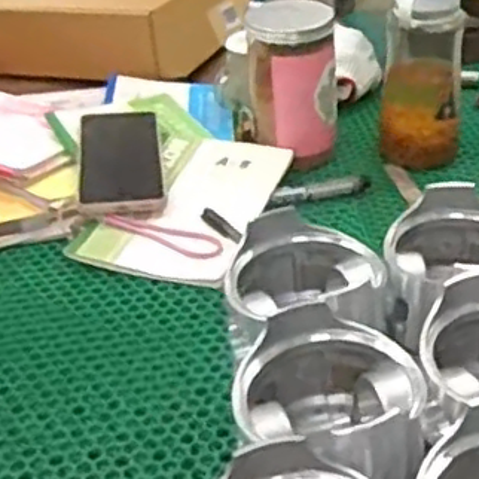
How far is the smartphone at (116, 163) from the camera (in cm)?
81.1
